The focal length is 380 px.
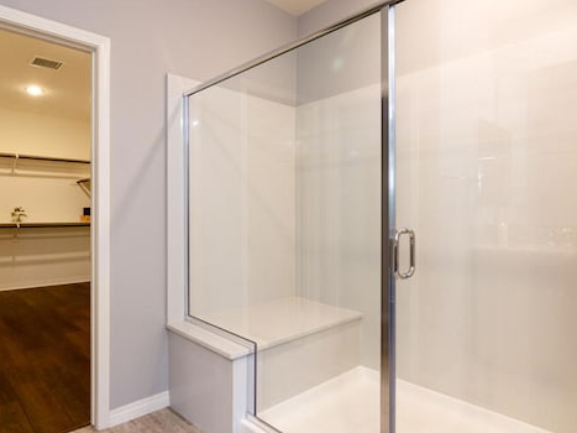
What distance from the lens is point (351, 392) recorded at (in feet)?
7.32

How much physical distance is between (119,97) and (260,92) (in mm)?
966

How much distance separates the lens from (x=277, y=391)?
2078 millimetres

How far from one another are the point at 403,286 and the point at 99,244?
1764mm

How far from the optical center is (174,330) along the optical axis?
86.3 inches

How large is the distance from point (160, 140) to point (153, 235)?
0.57 metres

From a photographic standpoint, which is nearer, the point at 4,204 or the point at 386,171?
the point at 386,171

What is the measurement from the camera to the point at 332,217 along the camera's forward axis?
2.63m

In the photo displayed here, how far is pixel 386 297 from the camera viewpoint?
1533mm

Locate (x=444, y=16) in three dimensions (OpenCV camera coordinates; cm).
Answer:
(90, -116, 222)

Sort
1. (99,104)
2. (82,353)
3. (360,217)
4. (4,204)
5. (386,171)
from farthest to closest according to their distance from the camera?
(4,204), (82,353), (360,217), (99,104), (386,171)

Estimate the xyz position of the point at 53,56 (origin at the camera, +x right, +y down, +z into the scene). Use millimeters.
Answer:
(-2222, -1512, 3436)

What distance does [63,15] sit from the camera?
1.85 meters

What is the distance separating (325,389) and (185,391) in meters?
0.82

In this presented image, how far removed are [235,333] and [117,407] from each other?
756mm

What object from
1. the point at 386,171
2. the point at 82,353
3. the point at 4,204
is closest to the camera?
the point at 386,171

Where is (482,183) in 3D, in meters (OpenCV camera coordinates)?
(1.04, -0.18, 2.08)

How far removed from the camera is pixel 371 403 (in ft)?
6.50

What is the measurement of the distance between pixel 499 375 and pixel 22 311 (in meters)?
4.71

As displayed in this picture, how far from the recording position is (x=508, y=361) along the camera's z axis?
203 centimetres

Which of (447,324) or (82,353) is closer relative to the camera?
(447,324)

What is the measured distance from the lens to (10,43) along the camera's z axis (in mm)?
3137

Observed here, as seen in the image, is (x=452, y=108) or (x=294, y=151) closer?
(x=452, y=108)
